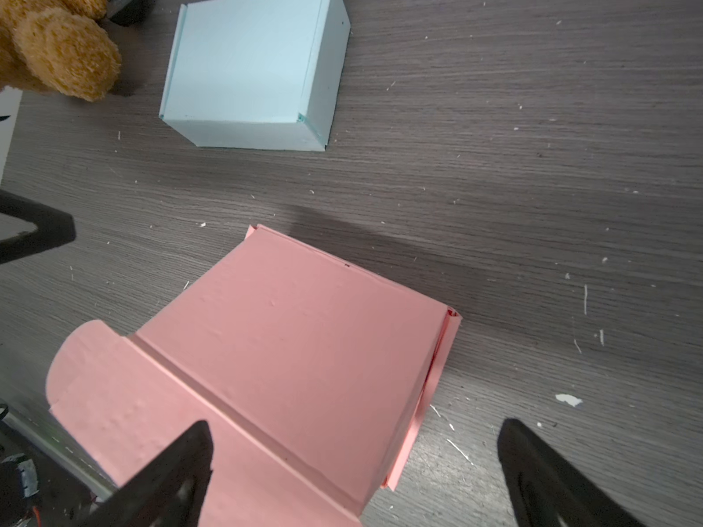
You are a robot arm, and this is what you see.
In this image, the depth of the point at (x=702, y=132) is roughly 164 millimetres.
The real-world distance between the point at (x=538, y=288) and the point at (x=62, y=19) is approximately 461 millimetres.
Looking at the point at (x=556, y=293) and the point at (x=119, y=492), what sits nearer the lens is the point at (x=119, y=492).
In camera coordinates, the point at (x=62, y=19) has a depth of 282 millimetres.
The camera sees the point at (x=120, y=305) at a depth of 322 millimetres.
